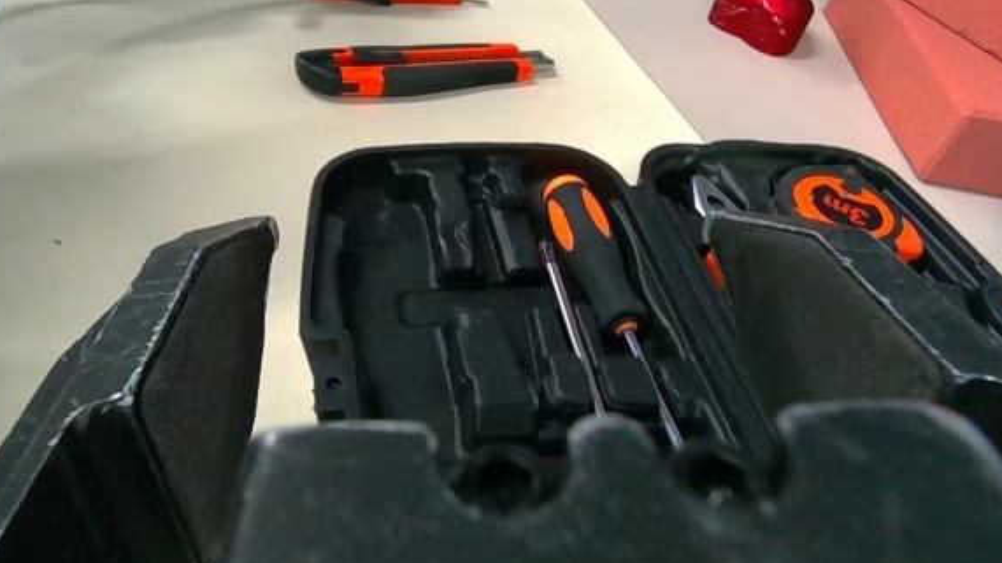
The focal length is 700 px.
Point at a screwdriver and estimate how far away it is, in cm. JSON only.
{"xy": [585, 239], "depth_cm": 28.0}
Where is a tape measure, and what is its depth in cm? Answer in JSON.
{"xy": [818, 193], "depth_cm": 31.1}
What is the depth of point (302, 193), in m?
0.31
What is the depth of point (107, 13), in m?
0.40
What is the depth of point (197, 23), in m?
0.41
